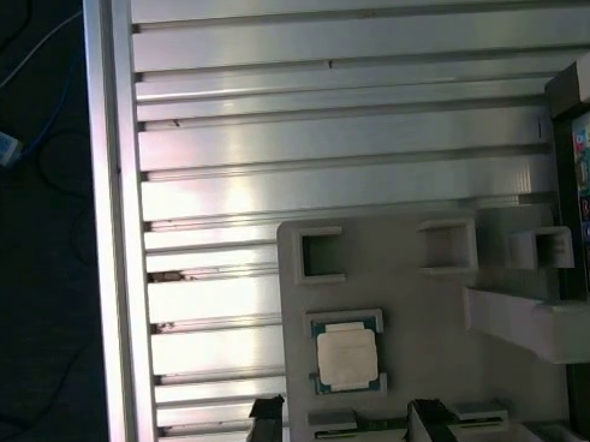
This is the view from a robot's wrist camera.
<question>Would the spot at pixel (504, 96) be more than 20 inches from the camera in this shot? Return JSON.</question>
<answer>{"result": false}</answer>
<question>Would the spot at pixel (323, 393) be more than 8 inches from the camera in this shot? Return JSON.</question>
<answer>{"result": true}</answer>
<question>Would the spot at pixel (141, 9) be more than 30 inches from the camera in this shot? Return JSON.</question>
<answer>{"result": false}</answer>
<question>Would the spot at pixel (394, 390) be more than 8 inches from the camera in this shot? Return JSON.</question>
<answer>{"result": true}</answer>
<question>Would the spot at pixel (1, 249) be more than 30 inches from the camera in this shot? Return JSON.</question>
<answer>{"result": true}</answer>
